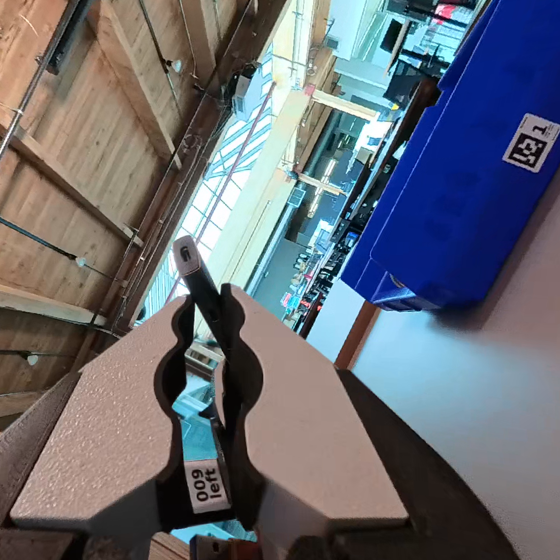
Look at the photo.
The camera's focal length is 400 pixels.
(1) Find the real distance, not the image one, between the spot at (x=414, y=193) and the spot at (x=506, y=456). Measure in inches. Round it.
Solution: ~9 inches
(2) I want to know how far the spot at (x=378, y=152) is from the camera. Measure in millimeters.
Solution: Maybe 4998 millimeters.
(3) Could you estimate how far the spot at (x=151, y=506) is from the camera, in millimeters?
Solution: 63 millimeters or so.
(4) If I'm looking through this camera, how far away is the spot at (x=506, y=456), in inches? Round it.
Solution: Roughly 9 inches from the viewpoint.
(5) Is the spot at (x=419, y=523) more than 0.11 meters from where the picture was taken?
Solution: no
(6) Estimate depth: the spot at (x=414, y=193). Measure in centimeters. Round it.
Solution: Maybe 38 centimeters.
